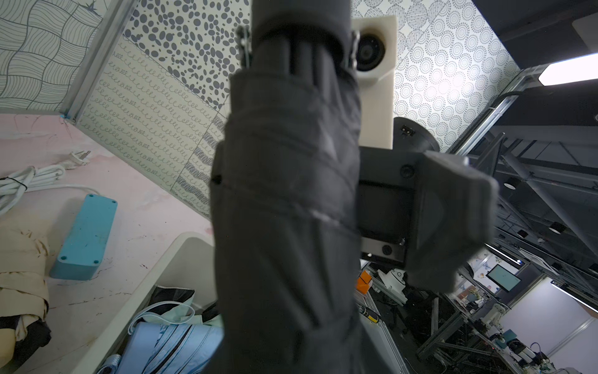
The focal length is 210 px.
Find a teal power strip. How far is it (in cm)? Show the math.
Position in the image: (85, 236)
Opposite edges: (69, 279), (108, 198)
Span in the image = √((108 − 69)² + (279 − 198)²) = 90 px
True span ≈ 15.5 cm
Distance from the camera = focal length × true span ÷ span in the image = 210 × 15.5 ÷ 90 = 36.2 cm
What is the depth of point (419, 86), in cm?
64.3
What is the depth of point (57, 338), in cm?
25.6
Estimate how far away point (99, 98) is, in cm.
63.0
